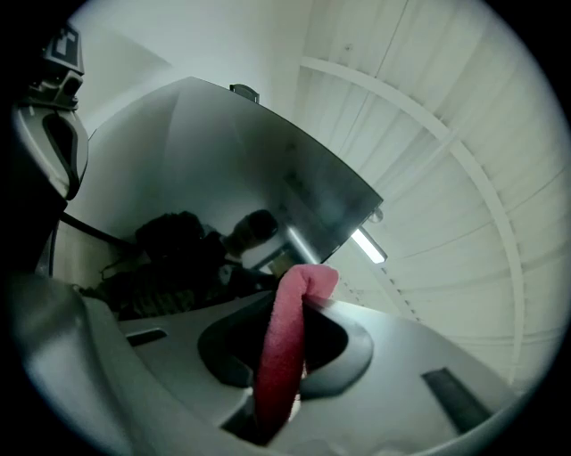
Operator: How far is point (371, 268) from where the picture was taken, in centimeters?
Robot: Approximately 190.0 centimeters.
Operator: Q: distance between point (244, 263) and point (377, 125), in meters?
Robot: About 1.432 meters.
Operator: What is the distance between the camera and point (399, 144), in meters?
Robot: Its depth is about 0.817 meters.
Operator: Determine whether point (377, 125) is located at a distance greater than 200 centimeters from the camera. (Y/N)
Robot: N
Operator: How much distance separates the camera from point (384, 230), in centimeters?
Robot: The camera is 140.1 centimeters from point (384, 230).
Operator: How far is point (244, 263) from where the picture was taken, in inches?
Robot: The depth is 5.2 inches.
